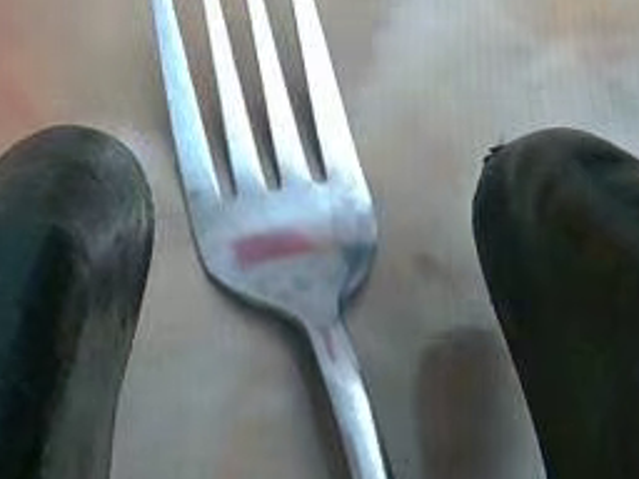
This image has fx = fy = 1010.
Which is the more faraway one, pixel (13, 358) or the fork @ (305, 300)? The fork @ (305, 300), by depth.
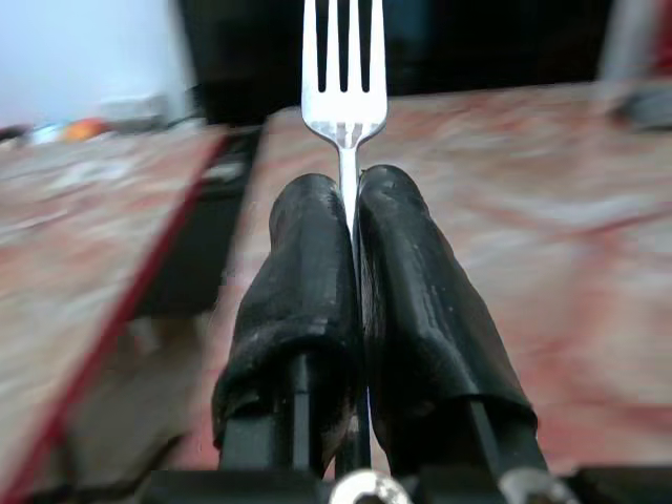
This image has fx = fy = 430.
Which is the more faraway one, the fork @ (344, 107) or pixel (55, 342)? Pixel (55, 342), by depth.
